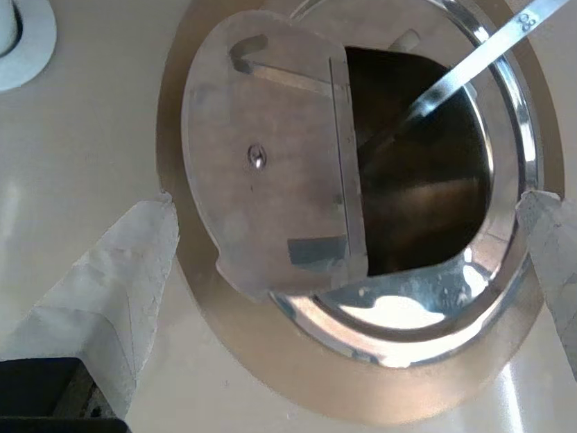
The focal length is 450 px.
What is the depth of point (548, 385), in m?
0.34
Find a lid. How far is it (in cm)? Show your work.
Pixel: (268, 109)
Endpoints: (255, 11), (284, 293)
Size in pixels = sqrt((284 - 255)^2 + (293 - 11)^2) = 283 px
Actual size ≈ 14.0 cm
Distance = focal length * actual size / size in pixels = 450 * 14.0 / 283 = 22.3 cm
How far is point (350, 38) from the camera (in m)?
0.27
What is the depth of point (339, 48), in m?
0.25
